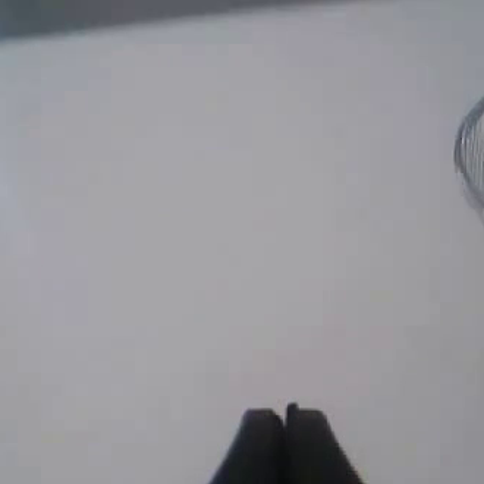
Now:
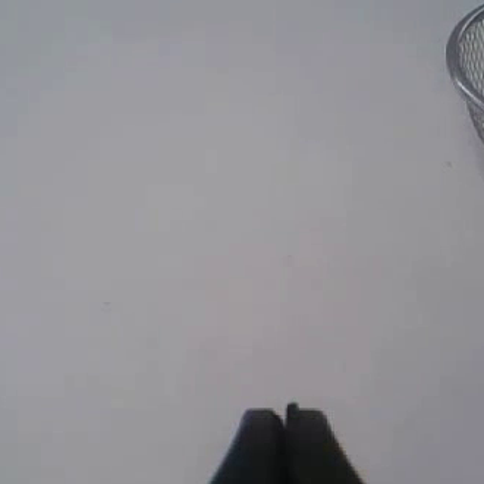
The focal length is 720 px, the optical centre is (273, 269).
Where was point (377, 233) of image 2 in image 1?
[400, 304]
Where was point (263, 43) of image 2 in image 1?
[302, 116]
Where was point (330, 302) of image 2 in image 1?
[364, 369]
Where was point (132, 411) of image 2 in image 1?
hidden
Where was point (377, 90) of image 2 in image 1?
[400, 160]
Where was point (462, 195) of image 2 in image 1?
[470, 263]
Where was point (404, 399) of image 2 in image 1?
[420, 450]
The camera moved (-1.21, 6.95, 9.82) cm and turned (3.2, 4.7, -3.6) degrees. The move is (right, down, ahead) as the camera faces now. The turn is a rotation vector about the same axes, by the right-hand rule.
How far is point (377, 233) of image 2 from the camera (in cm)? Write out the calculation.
Match in image 1: (400, 304)
Lens distortion: small
Corrected for the turn = (400, 304) rotated by (-3.2, -4.7, 3.6) degrees = (337, 350)
Parallax in y = 350 - 233 = 117 px
Pixels from centre = 350 - 269 = 81 px
Depth = (focal length * move down - pixels from centre * move ahead) / parallax = (720 * 6.95 - 81 * 9.82) / 117 = (5004 - 795.42) / 117 = 4208.58 / 117 = 36.0 cm
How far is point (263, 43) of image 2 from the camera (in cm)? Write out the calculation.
Match in image 1: (302, 116)
Lens distortion: small
Corrected for the turn = (302, 116) rotated by (-3.2, -4.7, 3.6) degrees = (251, 158)
Parallax in y = 158 - 43 = 115 px
Pixels from centre = 158 - 269 = -111 px
Depth = (focal length * move down - pixels from centre * move ahead) / parallax = (720 * 6.95 - (-111) * 9.82) / 115 = (5004 - (-1090.02)) / 115 = 6094.02 / 115 = 53.0 cm
